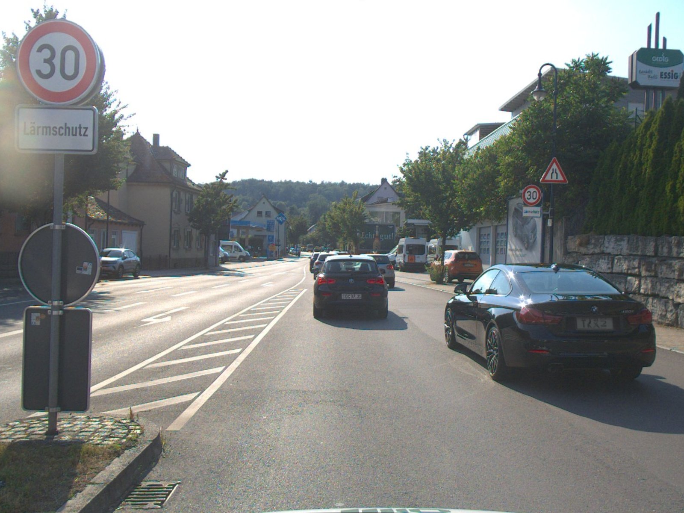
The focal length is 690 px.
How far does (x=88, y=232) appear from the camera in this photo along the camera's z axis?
41389mm

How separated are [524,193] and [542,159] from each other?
3.72 feet

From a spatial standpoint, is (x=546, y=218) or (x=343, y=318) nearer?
(x=343, y=318)

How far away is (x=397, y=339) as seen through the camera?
1236cm

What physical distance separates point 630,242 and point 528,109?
20.6ft

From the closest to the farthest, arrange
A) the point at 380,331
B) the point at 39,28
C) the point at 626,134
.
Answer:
the point at 39,28, the point at 380,331, the point at 626,134

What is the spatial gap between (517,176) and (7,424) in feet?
72.4

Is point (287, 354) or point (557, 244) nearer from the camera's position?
point (287, 354)

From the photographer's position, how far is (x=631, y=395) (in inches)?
297

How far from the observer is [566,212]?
827 inches

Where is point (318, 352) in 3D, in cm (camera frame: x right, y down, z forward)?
(-37, 143, 1078)

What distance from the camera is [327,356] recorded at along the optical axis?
34.0 ft

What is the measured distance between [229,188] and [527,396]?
52085mm

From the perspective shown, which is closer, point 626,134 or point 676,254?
point 676,254

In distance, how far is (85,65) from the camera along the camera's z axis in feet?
16.8

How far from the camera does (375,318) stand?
16.2 meters

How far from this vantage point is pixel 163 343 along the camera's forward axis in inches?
469

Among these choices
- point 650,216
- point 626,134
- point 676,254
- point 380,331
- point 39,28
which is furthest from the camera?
point 626,134

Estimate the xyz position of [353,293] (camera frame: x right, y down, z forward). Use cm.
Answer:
(25, 78, 1515)

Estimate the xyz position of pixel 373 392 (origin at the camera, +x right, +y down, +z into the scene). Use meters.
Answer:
(0.35, 1.45, 7.75)

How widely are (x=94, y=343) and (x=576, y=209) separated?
583 inches

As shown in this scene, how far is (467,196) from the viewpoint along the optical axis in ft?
86.8

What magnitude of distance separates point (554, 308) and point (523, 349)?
537 mm
